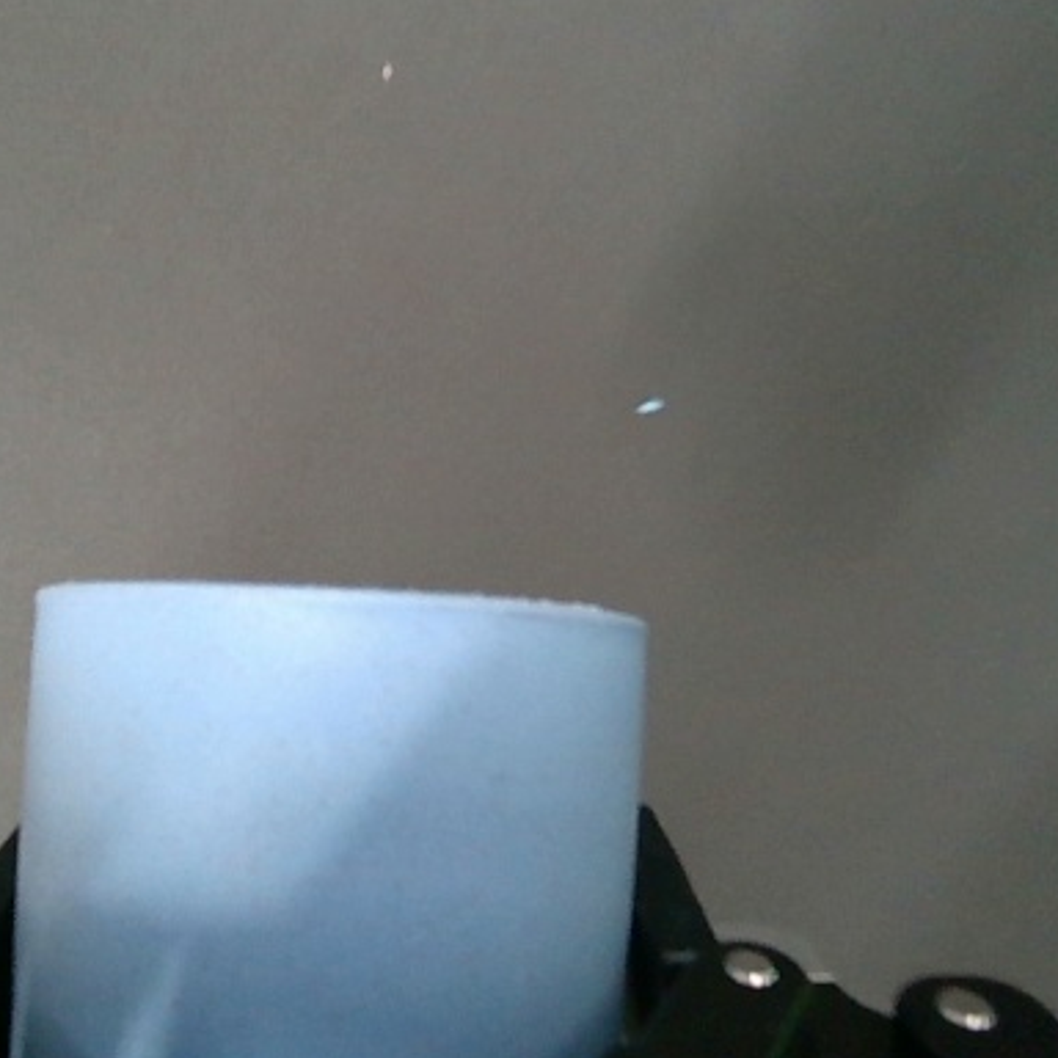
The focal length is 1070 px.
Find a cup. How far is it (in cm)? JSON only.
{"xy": [323, 880], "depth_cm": 10.4}
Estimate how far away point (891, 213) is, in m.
0.375
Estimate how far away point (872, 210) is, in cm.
37.5
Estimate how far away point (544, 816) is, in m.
0.111
